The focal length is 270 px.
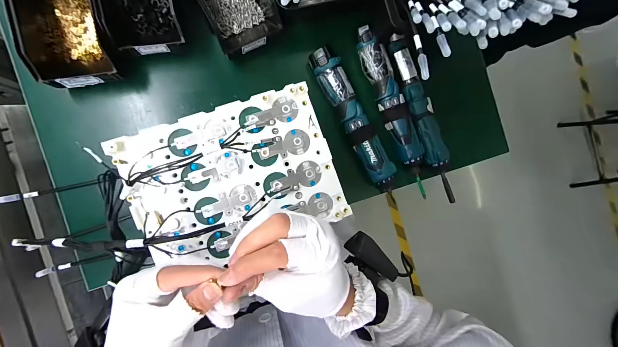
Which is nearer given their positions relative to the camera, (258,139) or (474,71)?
(258,139)

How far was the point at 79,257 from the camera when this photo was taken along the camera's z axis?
0.420 meters

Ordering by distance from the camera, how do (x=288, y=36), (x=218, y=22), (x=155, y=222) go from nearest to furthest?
(x=155, y=222), (x=218, y=22), (x=288, y=36)

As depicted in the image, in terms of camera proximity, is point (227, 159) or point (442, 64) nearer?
point (227, 159)

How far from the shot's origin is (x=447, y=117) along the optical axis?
572 mm

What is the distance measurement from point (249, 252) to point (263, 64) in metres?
0.414

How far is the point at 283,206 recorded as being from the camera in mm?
330

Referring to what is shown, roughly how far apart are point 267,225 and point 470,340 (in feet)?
0.948

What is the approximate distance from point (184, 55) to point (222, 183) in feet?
0.916

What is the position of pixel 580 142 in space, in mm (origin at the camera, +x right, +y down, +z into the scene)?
(1466, -170, 1465)

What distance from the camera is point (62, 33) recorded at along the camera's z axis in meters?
0.419

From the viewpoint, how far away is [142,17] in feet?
1.397

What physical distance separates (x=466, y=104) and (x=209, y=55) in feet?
1.647

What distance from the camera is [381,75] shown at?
47.3 centimetres

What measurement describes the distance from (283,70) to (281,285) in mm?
429

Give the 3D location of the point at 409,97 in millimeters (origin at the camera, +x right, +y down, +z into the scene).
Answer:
(177, -135, 480)

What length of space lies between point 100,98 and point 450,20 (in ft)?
1.698

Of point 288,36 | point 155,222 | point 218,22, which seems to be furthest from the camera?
point 288,36

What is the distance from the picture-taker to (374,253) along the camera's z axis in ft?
1.062

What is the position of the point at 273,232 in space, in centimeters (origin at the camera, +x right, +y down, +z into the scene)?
(-2.8, 4.6, 21.4)

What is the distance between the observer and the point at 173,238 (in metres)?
0.293

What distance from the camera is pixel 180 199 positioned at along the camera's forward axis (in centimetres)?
31.4
